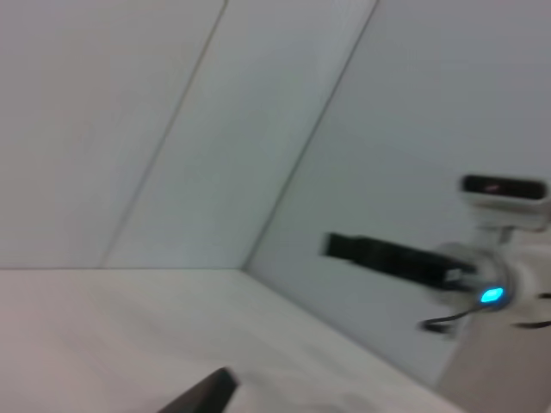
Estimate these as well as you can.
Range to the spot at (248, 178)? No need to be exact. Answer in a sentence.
Judging by eye, the spot at (248, 178) is 85 centimeters from the camera.
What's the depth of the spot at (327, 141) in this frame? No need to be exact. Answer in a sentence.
The spot at (327, 141) is at a depth of 95 centimeters.
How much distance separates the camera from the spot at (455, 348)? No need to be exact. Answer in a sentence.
Judging by eye, the spot at (455, 348) is 86 centimeters from the camera.
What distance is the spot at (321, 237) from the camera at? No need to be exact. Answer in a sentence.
In this image, the depth of the spot at (321, 237) is roughly 94 centimeters.
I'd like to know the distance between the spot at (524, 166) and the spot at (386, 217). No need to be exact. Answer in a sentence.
The spot at (524, 166) and the spot at (386, 217) are 23 centimeters apart.
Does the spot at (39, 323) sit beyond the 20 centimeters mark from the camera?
yep
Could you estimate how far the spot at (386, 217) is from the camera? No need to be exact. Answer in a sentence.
The picture puts the spot at (386, 217) at a depth of 90 centimeters.
